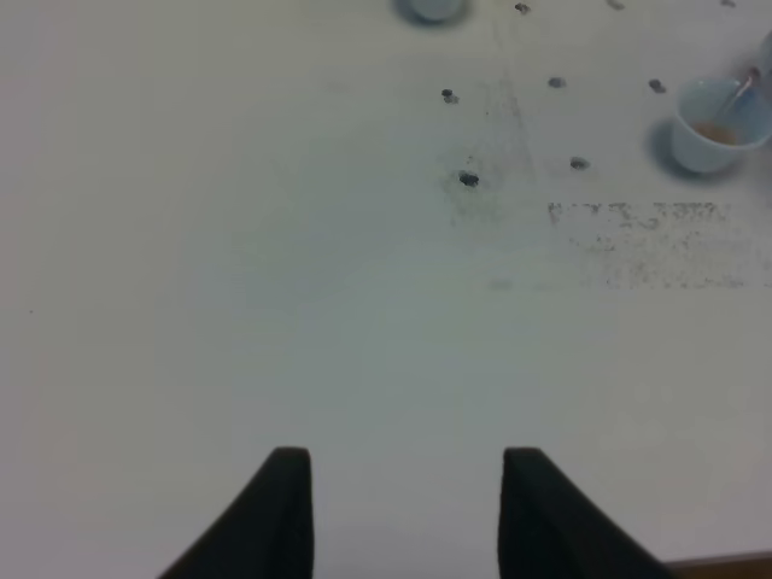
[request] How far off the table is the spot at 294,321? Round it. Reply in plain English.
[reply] It's 0 cm up.
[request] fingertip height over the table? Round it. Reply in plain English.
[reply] I'd estimate 18 cm.
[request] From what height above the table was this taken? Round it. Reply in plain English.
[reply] The camera is at 30 cm.
